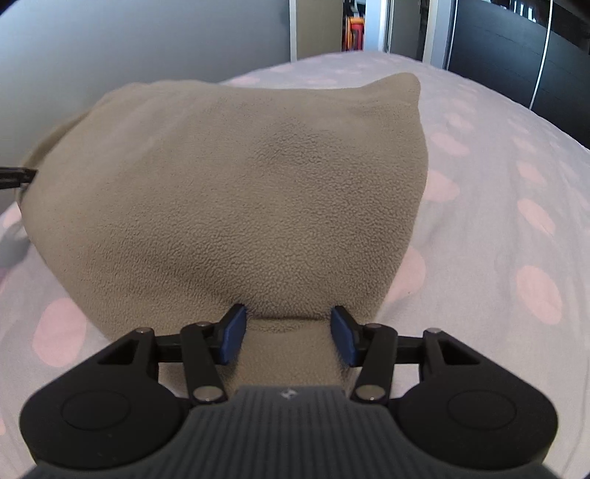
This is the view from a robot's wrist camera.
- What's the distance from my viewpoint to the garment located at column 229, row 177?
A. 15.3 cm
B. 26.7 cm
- A. 15.3 cm
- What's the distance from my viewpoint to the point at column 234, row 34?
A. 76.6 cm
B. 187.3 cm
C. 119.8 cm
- C. 119.8 cm
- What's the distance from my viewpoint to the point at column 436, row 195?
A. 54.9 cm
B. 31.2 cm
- B. 31.2 cm
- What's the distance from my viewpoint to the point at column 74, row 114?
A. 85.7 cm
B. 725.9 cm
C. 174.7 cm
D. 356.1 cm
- A. 85.7 cm
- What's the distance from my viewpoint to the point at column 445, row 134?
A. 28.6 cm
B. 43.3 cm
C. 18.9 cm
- B. 43.3 cm
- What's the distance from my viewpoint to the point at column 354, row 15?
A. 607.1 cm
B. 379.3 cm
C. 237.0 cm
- C. 237.0 cm
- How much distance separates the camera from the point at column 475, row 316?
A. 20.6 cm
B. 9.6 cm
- A. 20.6 cm
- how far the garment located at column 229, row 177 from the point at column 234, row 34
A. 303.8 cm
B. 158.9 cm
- B. 158.9 cm
